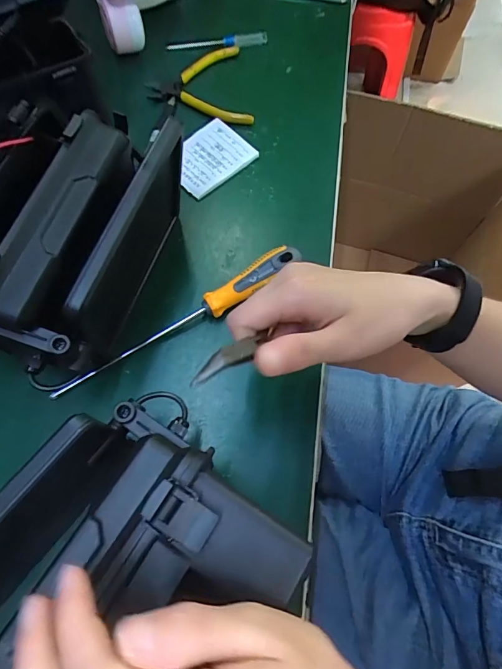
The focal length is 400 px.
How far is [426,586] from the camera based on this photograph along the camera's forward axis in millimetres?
369

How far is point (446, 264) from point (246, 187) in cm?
21.9

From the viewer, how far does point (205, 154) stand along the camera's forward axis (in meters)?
0.42

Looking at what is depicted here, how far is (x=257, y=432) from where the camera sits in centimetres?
31.9

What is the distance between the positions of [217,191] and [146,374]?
0.20m

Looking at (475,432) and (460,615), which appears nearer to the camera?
(460,615)

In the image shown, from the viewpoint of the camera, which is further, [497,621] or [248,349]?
[497,621]

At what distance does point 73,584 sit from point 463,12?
147.3 cm

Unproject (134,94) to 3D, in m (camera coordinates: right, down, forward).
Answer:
(-0.129, -0.264, 0.436)

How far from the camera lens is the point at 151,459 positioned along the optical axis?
21.5cm

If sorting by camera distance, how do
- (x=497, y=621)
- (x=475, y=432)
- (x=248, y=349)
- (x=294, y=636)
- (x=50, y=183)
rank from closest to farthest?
(x=294, y=636) → (x=248, y=349) → (x=50, y=183) → (x=497, y=621) → (x=475, y=432)

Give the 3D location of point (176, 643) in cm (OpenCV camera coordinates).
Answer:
(-2.6, 10.9, 14.0)

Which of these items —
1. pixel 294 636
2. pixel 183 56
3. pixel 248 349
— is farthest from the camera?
pixel 183 56

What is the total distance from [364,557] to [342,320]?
307 mm

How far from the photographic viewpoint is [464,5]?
1023 mm

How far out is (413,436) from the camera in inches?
17.50

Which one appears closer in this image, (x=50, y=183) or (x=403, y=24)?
(x=50, y=183)

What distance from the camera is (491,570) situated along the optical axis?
1.047 ft

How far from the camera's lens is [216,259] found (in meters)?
0.38

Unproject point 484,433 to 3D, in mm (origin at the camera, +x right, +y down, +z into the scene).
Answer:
(243, 103, 412)

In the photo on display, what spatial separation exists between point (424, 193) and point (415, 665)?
34.88 inches

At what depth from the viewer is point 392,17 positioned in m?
0.91

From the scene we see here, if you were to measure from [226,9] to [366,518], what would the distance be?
782 mm
